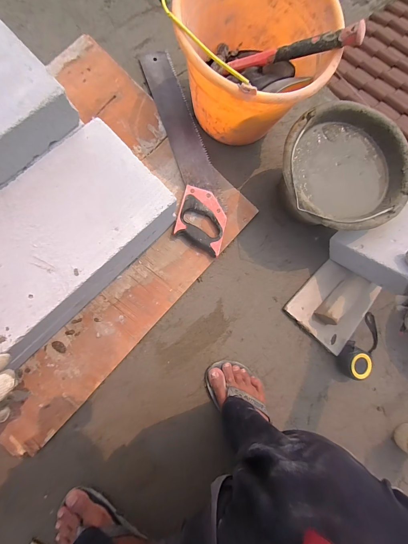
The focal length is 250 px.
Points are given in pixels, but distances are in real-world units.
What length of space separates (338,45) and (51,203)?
550mm

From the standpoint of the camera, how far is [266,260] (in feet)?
2.032

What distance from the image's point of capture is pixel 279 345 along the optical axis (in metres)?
0.601

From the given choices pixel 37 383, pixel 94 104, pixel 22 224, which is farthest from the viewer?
pixel 94 104

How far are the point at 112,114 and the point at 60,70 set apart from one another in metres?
0.147

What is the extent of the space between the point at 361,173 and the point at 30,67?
0.599m

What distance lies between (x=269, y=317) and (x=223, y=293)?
12.5cm

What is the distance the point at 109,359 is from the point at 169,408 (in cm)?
17.3

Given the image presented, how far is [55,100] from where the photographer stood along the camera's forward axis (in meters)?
0.362

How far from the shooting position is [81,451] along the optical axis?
52.4 centimetres

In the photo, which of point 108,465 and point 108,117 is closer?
point 108,465

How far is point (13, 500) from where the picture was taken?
0.499 metres

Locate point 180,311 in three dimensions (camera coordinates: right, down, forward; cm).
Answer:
(-5.4, 9.0, 58.0)

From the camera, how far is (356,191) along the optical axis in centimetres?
51.4

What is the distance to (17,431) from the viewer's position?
50.5 cm

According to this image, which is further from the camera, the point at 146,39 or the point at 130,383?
the point at 146,39

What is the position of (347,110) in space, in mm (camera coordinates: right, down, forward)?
(283, -319, 497)

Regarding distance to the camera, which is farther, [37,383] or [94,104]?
[94,104]

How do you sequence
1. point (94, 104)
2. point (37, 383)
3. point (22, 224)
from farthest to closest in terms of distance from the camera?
point (94, 104)
point (37, 383)
point (22, 224)

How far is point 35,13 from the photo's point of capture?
1.942 feet

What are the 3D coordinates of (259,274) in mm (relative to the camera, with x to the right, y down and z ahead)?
(135, 5, 611)

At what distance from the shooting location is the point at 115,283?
1.817ft

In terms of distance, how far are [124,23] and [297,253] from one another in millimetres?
708
